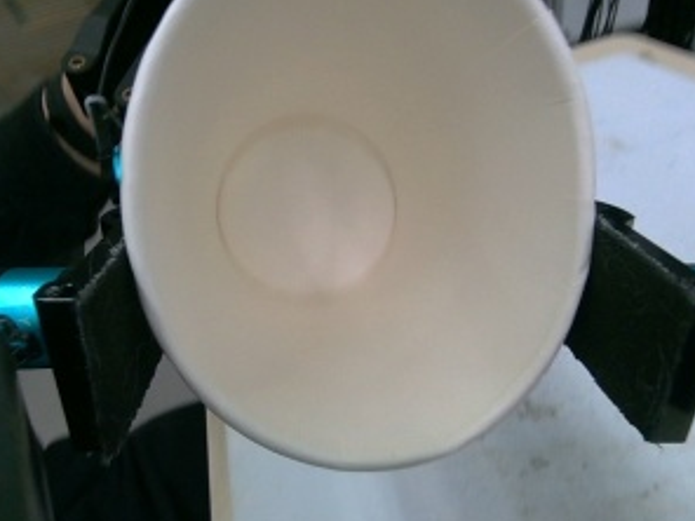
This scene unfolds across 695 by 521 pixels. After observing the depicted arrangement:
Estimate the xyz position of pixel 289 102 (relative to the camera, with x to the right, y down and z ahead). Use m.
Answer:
(-0.013, -0.035, 0.112)

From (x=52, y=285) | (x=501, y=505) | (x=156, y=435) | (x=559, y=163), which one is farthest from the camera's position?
(x=156, y=435)

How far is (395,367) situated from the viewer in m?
0.11

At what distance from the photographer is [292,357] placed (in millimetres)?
104

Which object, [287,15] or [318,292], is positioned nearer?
[287,15]

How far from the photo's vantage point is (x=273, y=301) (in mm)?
121

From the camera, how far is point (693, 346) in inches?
3.06

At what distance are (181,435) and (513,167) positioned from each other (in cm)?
41.8

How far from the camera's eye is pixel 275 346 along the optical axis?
105 millimetres

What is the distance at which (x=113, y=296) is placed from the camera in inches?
3.20

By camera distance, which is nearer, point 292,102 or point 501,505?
point 292,102

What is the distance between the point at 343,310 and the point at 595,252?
57mm

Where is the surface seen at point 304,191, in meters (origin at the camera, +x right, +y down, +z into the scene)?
(-0.011, -0.017, 0.127)

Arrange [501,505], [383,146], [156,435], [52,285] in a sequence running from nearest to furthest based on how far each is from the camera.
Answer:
[52,285]
[383,146]
[501,505]
[156,435]

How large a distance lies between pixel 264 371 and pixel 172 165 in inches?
1.67

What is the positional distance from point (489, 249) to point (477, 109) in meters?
0.03

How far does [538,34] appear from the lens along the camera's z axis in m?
0.09

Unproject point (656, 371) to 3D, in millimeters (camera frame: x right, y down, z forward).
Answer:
(49, 18, 83)

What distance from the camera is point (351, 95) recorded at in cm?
11.4

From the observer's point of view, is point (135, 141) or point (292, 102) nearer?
point (135, 141)

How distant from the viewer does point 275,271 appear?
0.422 ft

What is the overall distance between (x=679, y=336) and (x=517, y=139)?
0.04 metres

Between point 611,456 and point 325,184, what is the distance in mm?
226
